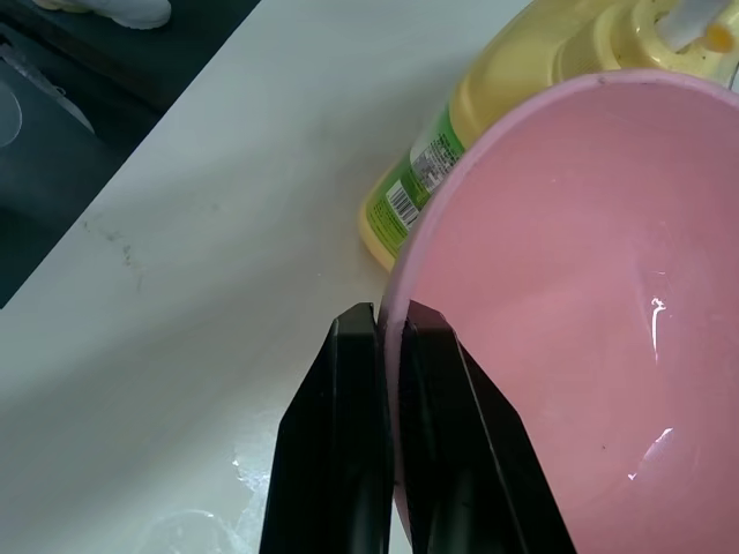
The spot at (152, 251) farther than the spot at (621, 432) by? Answer in centimetres. Reply in plain English.
Answer:
9.8 centimeters more distance.
What's the z-distance of the spot at (293, 267) from the camera? Answer in centimetres. Reply in plain English.
Answer:
26.7 centimeters.
Tell me how far into the scene the spot at (531, 309) sits, measured from the camera. Answer in centimetres. Reply in plain English.
Answer:
14.0 centimeters or so.
What distance separates the spot at (561, 296) from the camera? Answer in centimetres. Reply in plain English.
Answer:
14.2 centimeters or so.
What depth does the camera see the spot at (456, 421) at? Answer in centimetres. Reply in plain English.
Answer:
Roughly 6.3 centimeters from the viewpoint.
Can you tell how far the spot at (311, 170) is from the camera? Answer in centimetres. Reply in plain English.
Answer:
I'd estimate 28.1 centimeters.
